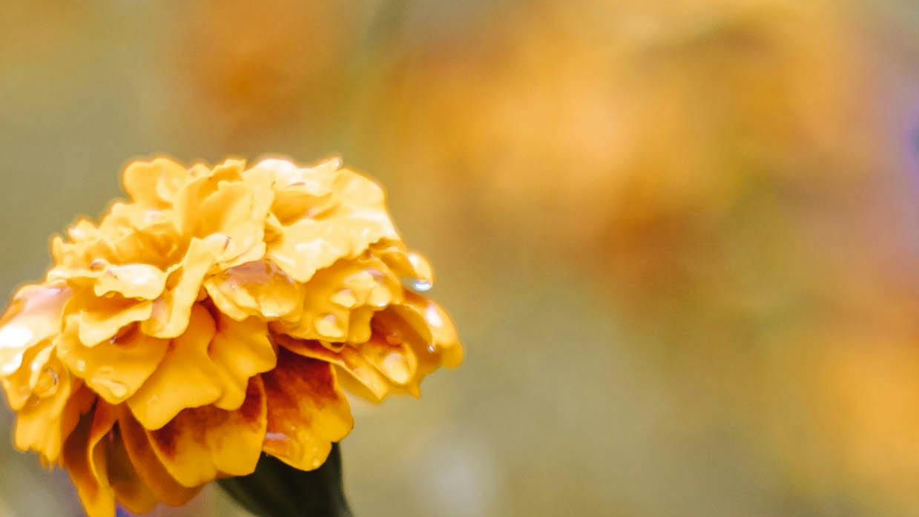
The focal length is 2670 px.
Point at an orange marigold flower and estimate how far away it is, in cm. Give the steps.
Position in the image: (214, 328)
Edges: (12, 402), (419, 254)
Apparent size = √((419 - 12)² + (402 - 254)²) = 433 px
True size ≈ 4.0 cm
Distance from the camera = focal length × true size / apparent size = 2670 × 4.0 / 433 = 24.7 cm
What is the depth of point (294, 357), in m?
0.244
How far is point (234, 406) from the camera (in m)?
0.238
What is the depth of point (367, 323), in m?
0.243
